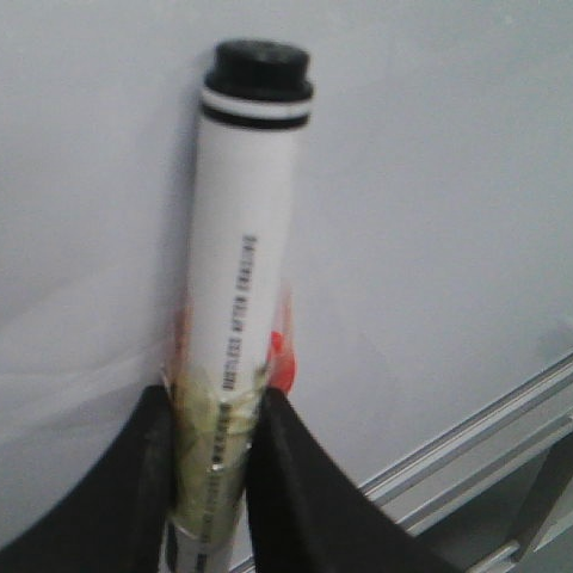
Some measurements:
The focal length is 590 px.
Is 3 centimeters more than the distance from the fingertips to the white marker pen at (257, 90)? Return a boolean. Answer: false
